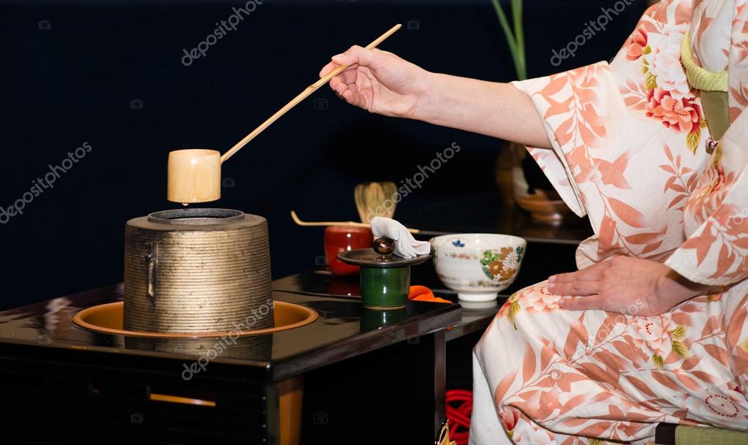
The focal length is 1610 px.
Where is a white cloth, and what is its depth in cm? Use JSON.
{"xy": [399, 237], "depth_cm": 191.8}
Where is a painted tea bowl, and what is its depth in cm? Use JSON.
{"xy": [477, 263], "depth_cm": 214.1}
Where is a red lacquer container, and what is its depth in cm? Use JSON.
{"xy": [344, 245], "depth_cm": 223.0}
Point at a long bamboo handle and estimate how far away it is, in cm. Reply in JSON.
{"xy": [301, 98], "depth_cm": 181.9}
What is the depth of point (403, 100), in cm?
196.7
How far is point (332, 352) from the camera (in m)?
1.666
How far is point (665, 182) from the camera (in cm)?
187.0
